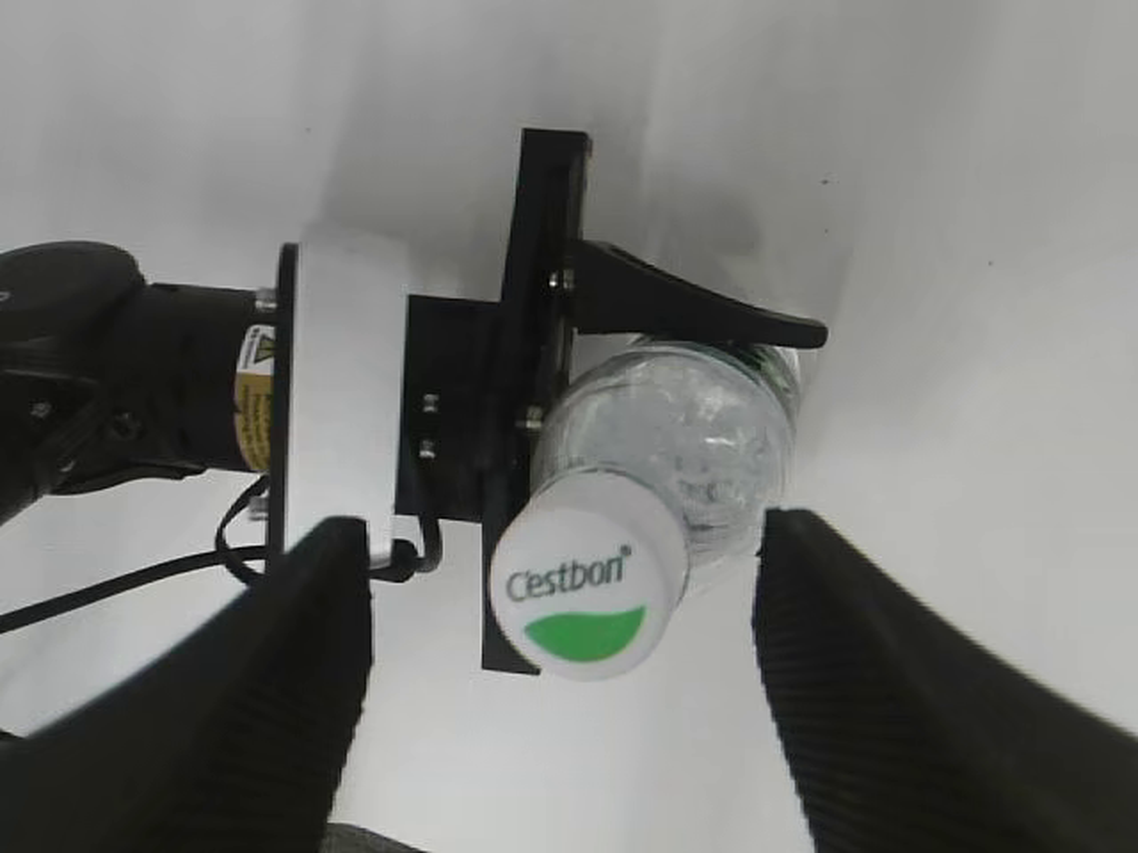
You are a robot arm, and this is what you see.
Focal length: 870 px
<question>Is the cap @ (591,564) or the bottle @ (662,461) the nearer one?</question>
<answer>the cap</answer>
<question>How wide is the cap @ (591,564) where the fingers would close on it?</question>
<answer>about 29 millimetres</answer>
